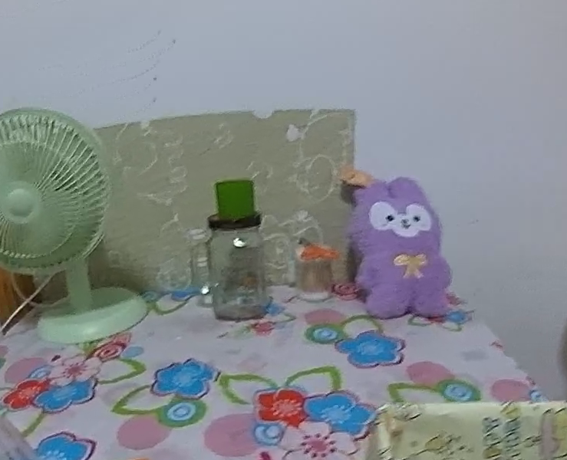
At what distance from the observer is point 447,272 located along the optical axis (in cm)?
64.6

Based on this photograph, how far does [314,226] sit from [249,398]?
0.364 metres

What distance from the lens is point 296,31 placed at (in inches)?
27.10

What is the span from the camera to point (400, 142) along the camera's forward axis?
28.72 inches

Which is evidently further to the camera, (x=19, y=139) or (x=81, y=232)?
(x=81, y=232)

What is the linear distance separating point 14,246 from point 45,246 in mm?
41

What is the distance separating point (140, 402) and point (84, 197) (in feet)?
0.811

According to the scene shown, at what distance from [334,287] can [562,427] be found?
0.500m

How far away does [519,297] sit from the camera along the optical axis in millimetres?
789

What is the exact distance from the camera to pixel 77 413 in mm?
420

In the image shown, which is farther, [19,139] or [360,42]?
[360,42]

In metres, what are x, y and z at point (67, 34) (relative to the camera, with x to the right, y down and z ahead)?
(-0.328, -0.340, 0.668)

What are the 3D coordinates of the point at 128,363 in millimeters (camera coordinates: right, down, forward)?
(-184, 153, 522)

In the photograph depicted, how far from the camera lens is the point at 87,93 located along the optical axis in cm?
69.2

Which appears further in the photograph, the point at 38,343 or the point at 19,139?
the point at 38,343

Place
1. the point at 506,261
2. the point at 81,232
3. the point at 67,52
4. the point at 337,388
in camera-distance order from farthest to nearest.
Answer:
1. the point at 506,261
2. the point at 67,52
3. the point at 81,232
4. the point at 337,388

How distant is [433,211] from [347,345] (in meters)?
0.267

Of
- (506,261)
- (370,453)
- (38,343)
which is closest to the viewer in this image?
(370,453)

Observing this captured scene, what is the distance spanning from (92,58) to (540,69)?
0.724 meters

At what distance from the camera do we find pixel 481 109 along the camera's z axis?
28.33 inches

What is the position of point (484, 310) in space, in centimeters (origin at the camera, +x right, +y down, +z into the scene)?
(36.3, 12.6, 79.2)

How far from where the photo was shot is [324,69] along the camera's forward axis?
0.703m

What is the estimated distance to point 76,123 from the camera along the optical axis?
19.84 inches
